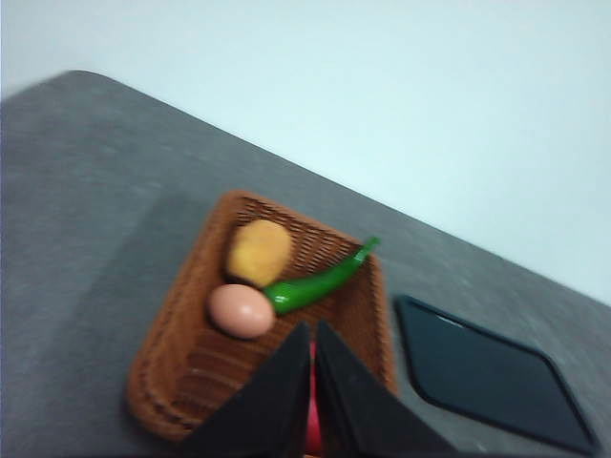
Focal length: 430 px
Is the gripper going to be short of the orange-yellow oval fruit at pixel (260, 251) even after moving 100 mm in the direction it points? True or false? true
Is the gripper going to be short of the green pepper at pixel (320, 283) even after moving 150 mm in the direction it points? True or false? true
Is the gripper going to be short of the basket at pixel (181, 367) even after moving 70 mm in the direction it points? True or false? true
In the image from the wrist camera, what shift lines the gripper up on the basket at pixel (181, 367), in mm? left 101 mm and down 146 mm
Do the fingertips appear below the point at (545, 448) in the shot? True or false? false
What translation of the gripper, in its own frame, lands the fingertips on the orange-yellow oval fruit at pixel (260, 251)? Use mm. left 51 mm, down 92 mm and forward 272 mm
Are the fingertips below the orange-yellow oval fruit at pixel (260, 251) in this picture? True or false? true
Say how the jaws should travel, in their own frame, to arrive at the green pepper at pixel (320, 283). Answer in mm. right 7 mm, down 141 mm and forward 299 mm
